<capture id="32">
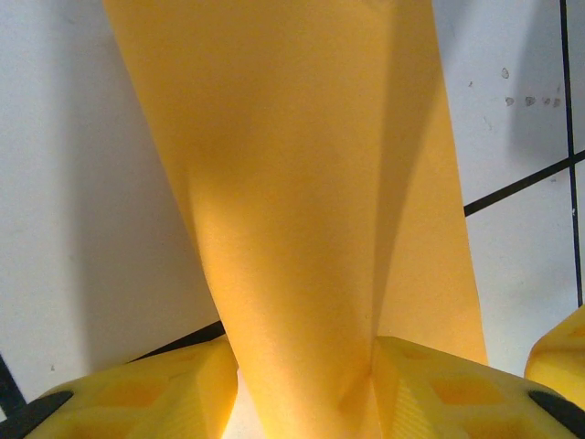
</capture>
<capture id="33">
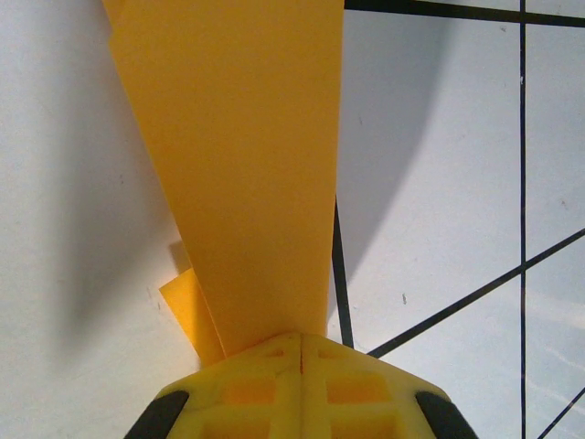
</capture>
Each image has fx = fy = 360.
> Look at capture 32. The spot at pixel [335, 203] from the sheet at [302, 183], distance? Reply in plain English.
My estimate is 1.1 cm.
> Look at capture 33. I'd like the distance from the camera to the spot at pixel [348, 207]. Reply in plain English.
The camera is 10.0 cm from the spot at pixel [348, 207].
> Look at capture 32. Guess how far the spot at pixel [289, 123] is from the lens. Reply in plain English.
Maybe 8.6 cm.
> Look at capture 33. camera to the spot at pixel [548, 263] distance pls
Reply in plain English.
Roughly 16.9 cm.
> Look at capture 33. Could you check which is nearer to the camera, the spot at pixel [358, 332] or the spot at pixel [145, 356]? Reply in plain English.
The spot at pixel [145, 356] is closer to the camera.
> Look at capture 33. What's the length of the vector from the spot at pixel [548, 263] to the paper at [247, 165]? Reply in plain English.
Best guess: 16.7 cm.
